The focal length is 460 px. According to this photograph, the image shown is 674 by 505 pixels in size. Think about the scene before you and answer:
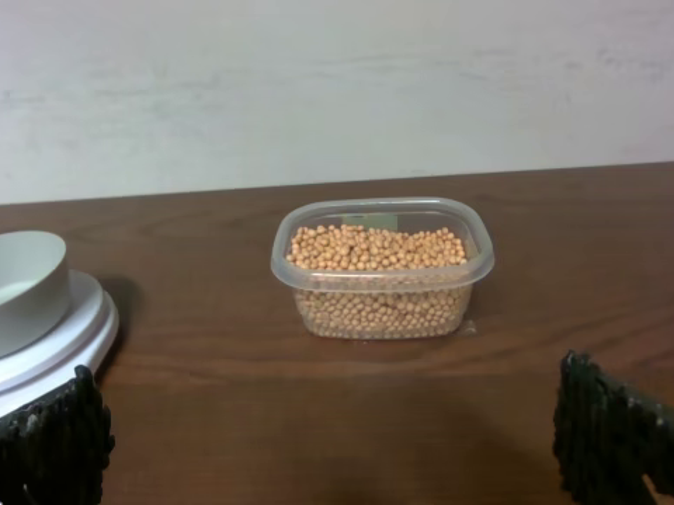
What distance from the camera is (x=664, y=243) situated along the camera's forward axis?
44.0 centimetres

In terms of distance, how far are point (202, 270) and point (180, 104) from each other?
24.6 cm

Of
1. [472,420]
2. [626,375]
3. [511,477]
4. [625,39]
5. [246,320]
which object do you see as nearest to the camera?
[511,477]

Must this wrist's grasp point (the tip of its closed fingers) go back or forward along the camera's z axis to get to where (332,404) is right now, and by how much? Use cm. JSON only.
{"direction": "forward", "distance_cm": 20.8}

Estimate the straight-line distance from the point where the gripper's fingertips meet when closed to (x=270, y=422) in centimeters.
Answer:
21.7

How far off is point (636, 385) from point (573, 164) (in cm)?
38.0

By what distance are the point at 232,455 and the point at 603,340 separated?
0.892 feet

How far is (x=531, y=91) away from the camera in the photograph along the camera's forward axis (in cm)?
55.7

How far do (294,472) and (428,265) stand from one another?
0.170 meters

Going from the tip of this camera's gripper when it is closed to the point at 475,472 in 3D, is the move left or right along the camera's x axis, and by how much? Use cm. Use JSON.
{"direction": "right", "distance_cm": 8.1}

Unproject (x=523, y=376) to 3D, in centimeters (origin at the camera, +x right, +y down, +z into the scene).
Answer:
(12.6, 8.4, 31.3)

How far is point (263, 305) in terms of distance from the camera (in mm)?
400

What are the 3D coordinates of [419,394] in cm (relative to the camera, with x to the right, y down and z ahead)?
(5.4, 9.5, 30.5)

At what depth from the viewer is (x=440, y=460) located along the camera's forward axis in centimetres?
26.4

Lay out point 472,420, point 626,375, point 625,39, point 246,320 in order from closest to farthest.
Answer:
point 472,420, point 626,375, point 246,320, point 625,39

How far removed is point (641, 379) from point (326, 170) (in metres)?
0.422

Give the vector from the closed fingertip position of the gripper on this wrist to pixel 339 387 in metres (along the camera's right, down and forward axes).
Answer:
(0.005, 0.059, 0.221)

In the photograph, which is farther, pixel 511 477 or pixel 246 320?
pixel 246 320

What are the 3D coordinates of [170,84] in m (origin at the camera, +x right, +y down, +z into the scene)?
(-0.208, -0.210, 0.559)

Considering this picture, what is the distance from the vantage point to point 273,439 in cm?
28.3

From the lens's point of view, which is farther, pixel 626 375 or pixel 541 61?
pixel 541 61

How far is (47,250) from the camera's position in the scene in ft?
1.158

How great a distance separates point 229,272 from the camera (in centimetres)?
44.9

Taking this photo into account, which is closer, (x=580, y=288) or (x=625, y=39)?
(x=580, y=288)

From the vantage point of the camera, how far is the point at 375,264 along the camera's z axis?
1.132 ft

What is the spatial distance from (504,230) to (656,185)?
0.707 ft

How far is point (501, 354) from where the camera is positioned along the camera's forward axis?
332mm
